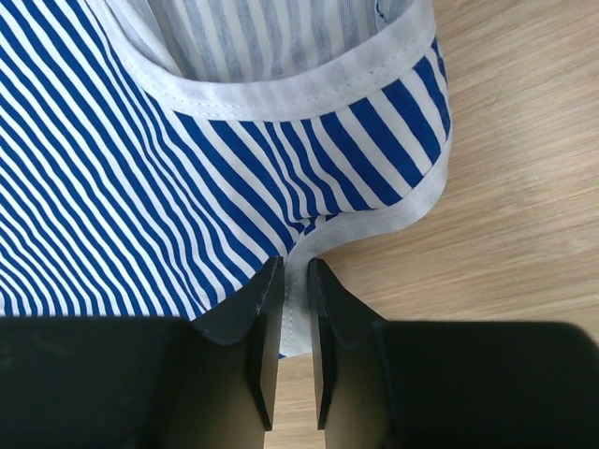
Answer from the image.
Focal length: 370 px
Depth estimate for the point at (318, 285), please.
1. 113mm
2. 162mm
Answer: 1. 113mm
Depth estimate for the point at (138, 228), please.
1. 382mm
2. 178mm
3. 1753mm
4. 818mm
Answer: 2. 178mm
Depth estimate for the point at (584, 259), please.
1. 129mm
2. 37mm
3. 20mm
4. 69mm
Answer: 1. 129mm
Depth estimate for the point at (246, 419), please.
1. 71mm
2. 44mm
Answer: 1. 71mm
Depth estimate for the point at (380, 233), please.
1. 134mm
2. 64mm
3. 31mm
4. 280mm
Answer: 1. 134mm
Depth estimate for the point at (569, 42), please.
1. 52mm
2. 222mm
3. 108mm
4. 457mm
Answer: 3. 108mm
